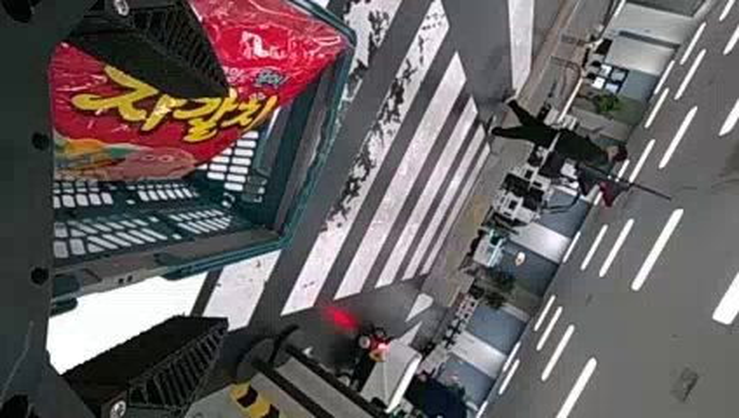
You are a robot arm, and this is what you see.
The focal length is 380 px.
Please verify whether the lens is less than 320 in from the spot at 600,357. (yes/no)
yes

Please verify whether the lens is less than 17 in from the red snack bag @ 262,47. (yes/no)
yes

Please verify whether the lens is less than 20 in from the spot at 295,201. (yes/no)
yes

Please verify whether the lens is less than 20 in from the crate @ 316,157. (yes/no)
yes

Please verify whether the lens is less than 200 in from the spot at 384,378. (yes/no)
yes

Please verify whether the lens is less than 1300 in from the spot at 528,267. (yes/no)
yes

